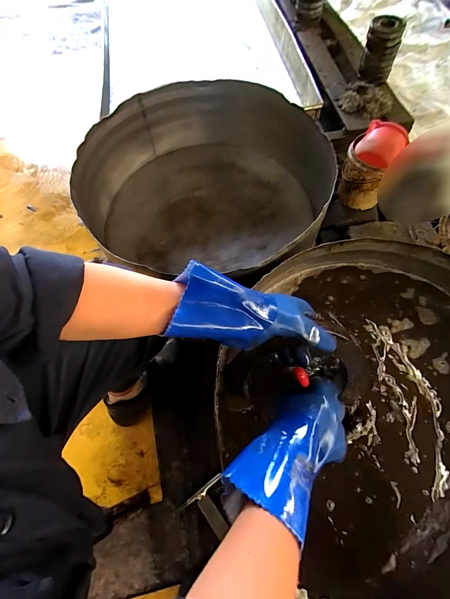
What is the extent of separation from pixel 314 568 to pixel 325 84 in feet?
4.65

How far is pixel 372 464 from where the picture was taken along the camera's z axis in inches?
17.54

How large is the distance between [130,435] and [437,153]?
135.1cm

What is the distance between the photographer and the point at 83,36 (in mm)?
1430

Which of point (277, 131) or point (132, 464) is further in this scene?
point (277, 131)

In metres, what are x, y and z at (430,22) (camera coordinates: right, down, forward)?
(1.048, -1.411, 1.454)

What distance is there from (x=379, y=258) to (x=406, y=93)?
45.51 inches

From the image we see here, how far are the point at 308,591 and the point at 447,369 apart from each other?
40.7 centimetres

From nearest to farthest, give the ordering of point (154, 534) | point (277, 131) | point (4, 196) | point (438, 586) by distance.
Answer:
point (438, 586) → point (154, 534) → point (277, 131) → point (4, 196)

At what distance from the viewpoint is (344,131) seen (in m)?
1.02

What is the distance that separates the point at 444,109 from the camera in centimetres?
118.7

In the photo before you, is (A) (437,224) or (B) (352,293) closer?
(B) (352,293)

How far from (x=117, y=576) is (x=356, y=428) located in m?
0.63

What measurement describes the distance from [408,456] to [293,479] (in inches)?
11.20

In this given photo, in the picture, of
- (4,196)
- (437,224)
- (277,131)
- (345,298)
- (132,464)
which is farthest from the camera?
(4,196)

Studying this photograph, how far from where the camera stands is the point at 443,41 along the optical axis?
1.36m

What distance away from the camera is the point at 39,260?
0.957 ft

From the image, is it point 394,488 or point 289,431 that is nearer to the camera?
point 289,431

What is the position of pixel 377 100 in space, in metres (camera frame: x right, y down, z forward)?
(0.544, -0.710, 1.020)

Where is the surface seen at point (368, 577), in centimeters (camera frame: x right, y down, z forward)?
(19.6, 37.9, 38.9)

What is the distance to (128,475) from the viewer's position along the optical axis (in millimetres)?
706

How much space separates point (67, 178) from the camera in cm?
109.0

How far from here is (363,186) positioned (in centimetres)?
88.3
